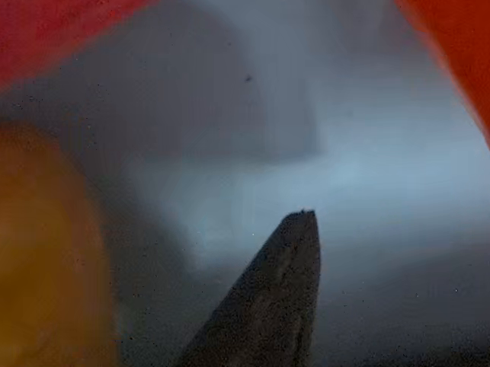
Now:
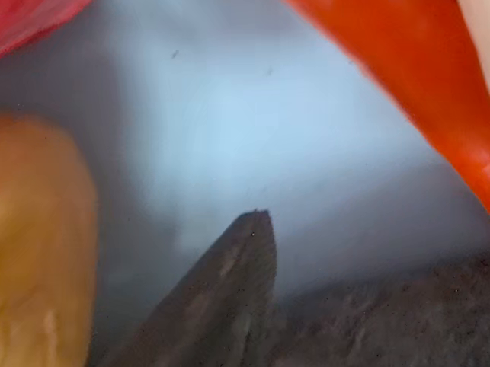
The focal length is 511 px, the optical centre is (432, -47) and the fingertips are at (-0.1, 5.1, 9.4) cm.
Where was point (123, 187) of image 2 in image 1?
[158, 226]
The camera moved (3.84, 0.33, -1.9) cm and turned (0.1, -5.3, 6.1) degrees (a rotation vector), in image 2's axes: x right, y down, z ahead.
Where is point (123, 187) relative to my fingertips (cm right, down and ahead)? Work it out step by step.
Same point in image 1: (158, 226)
Lens distortion: small
Without the rotation = (158, 226) rotated by (-0.1, 5.3, -6.1) degrees = (245, 240)
Shift in x = 245 - 123 = 122 px
Pixels from centre = 245 - 432 = -187 px
Depth = (focal length × move right - pixels from centre × move ahead) / shift = (511 × 3.84 - (-187) × (-1.9)) / 122 = (1962.24 - 355.3) / 122 = 1606.94 / 122 = 13.2 cm
Right of the camera ≈ -8.1 cm
Down from the camera ≈ 5.6 cm
Offset = (right, down, depth) - fingertips = (-8.1, 5.6, 13.2) - (-0.1, 5.1, 9.4) = (-8.0, 0.5, 3.8) cm
Between the fingers? no
